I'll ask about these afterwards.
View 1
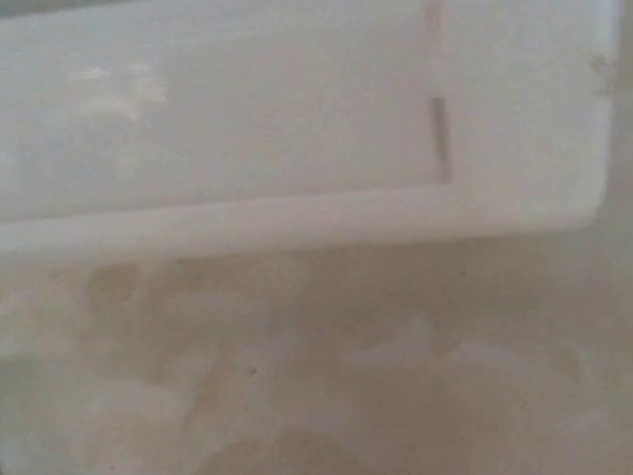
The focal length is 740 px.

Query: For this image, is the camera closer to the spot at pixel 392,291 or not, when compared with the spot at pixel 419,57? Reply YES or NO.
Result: NO
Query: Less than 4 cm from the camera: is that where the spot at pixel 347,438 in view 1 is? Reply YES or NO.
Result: NO
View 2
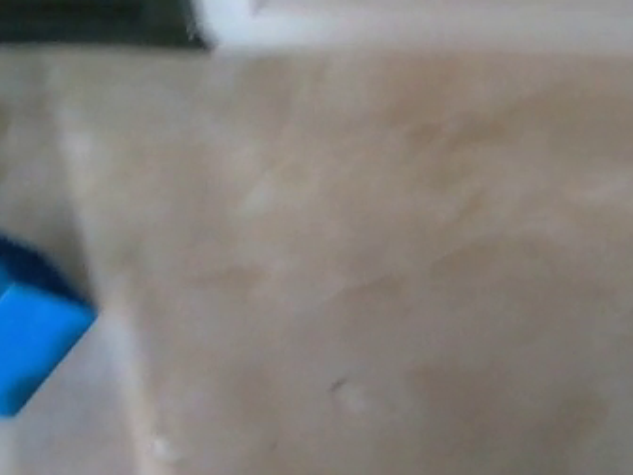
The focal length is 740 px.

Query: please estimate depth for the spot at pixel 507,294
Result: About 16.5 cm from the camera.
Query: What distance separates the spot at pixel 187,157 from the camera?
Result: 21.3 cm.
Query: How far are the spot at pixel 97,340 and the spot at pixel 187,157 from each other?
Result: Around 5.6 cm.
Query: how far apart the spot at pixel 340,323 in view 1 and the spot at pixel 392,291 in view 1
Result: About 0.9 cm.
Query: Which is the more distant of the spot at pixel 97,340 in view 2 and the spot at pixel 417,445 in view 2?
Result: The spot at pixel 97,340 in view 2 is further.
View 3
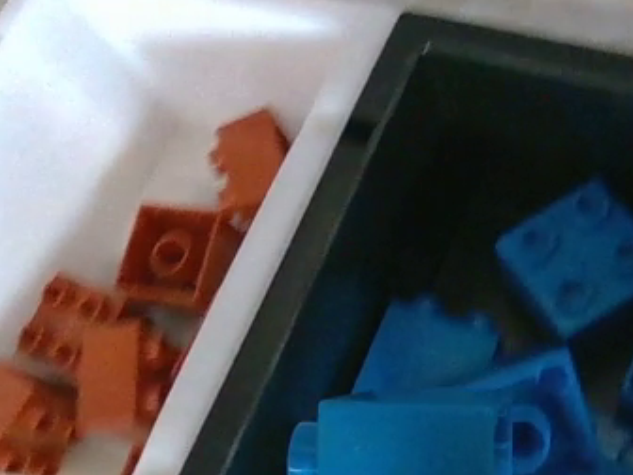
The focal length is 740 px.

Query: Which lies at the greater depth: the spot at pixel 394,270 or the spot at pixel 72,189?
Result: The spot at pixel 72,189 is the more distant one.
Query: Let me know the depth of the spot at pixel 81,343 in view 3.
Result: It's 23.8 cm away.
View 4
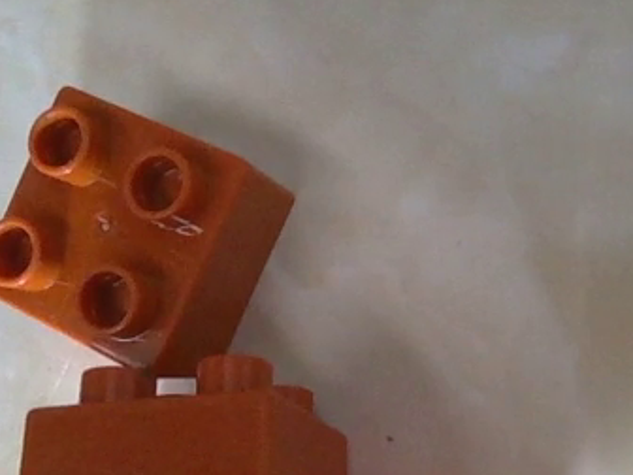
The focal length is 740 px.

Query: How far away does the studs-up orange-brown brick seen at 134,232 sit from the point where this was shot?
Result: The studs-up orange-brown brick seen at 134,232 sits about 10.1 cm away.
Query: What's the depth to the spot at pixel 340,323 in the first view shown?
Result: About 10.8 cm.
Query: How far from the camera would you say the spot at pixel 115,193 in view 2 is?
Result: Looks like 21.8 cm.
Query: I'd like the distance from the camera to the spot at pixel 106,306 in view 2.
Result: Roughly 20.7 cm from the viewpoint.
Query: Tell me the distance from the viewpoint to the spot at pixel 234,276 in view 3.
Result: It's about 16.9 cm away.
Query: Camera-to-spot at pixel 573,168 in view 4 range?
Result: 10.4 cm.
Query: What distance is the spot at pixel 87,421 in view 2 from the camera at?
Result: 19.7 cm, roughly.
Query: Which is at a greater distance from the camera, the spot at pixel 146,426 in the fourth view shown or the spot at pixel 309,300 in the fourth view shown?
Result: The spot at pixel 309,300 in the fourth view shown, I'd say.
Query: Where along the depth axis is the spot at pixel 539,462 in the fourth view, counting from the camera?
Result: 9.8 cm from the camera.
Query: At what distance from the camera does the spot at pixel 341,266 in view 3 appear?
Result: Approximately 17.0 cm.
